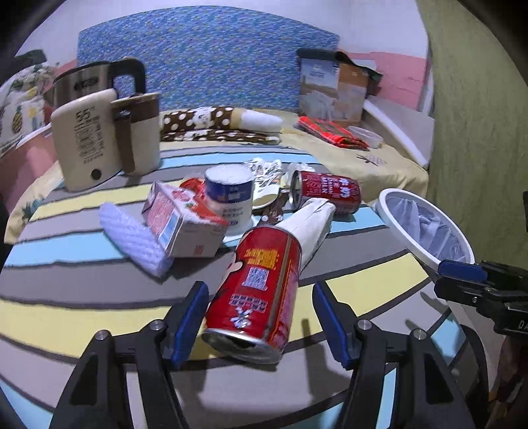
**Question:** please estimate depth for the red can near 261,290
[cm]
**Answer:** Looks like 11 centimetres.

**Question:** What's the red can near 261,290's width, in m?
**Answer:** roughly 0.04 metres

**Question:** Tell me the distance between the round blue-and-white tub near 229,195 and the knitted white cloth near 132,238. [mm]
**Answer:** 96 millimetres

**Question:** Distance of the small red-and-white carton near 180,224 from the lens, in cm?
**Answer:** Around 13 centimetres.

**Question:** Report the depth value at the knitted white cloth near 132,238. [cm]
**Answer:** About 15 centimetres.

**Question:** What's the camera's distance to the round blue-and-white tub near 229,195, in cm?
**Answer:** Looks like 18 centimetres.

